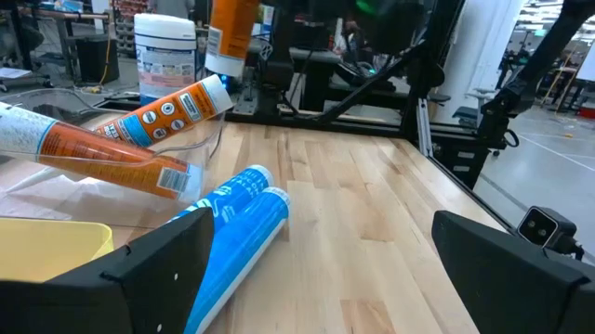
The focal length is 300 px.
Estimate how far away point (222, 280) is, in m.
0.239
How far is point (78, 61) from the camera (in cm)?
347.0
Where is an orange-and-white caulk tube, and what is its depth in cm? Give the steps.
Position in the image: (150, 124)
Edges: (156, 100), (172, 135)
Size in pixels = √((172 − 156)² + (135 − 100)²) = 38 px
Actual size ≈ 4.5 cm
Distance = focal length × actual size / size in pixels = 300 × 4.5 / 38 = 35.5 cm
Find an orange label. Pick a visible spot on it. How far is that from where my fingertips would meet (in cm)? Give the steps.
Where the fingertips would meet: at (328, 222), depth ≈ 11.0 cm
Orange label: at (71, 143), depth ≈ 29.5 cm
Ahead = object depth − fingertip depth = 29.5 − 11.0 = 18.5 cm
Right of the fingertips ≈ -23.7 cm
Down from the fingertips ≈ -4.6 cm
Distance = √(ahead² + right² + down²) = √(18.5² + (-23.7)² + (-4.6)²) = 30.4 cm
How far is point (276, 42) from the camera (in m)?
0.642
